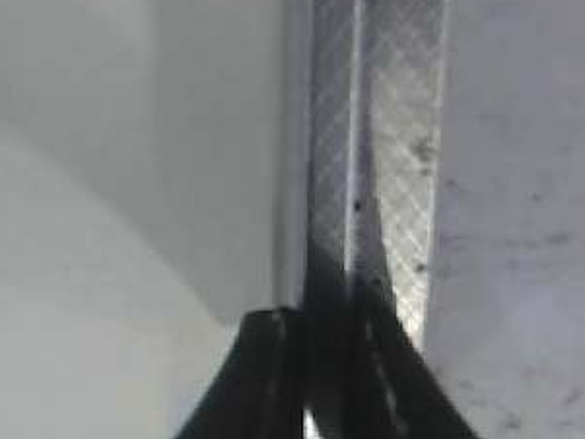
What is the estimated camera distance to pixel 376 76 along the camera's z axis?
0.366 ft

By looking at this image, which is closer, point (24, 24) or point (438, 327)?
point (24, 24)

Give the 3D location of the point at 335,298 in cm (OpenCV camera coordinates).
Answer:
(0.5, 1.0, 12.2)

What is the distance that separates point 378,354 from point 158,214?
0.109 ft

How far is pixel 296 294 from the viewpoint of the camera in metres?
0.126

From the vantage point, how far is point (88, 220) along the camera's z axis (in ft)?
0.386

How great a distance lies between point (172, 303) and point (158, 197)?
0.015m

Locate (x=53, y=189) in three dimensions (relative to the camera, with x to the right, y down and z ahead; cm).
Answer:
(-2.9, -0.4, 11.5)

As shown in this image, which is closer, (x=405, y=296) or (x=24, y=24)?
(x=24, y=24)

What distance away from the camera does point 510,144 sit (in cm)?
11.8

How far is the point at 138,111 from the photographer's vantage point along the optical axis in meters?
0.112

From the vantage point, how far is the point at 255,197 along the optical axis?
0.120 meters

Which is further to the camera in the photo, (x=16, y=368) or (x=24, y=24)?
(x=16, y=368)

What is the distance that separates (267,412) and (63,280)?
4.0 cm

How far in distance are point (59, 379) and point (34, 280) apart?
0.015m

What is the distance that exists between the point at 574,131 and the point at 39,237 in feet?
0.221

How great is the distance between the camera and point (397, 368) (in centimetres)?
10.1

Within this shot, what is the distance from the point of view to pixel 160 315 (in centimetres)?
12.6

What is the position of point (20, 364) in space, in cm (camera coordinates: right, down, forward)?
(-3.5, 1.8, 12.6)

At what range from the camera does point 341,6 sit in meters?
0.107
